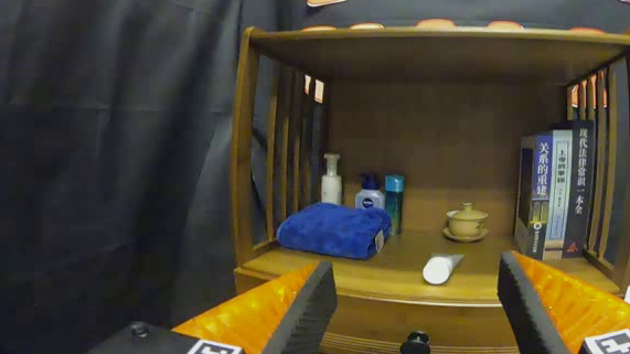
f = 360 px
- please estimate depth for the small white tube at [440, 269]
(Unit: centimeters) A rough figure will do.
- I'd say 50 cm.
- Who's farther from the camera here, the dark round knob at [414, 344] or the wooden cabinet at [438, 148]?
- The wooden cabinet is farther.
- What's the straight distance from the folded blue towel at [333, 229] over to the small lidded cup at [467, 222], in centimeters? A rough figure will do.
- Roughly 27 cm.
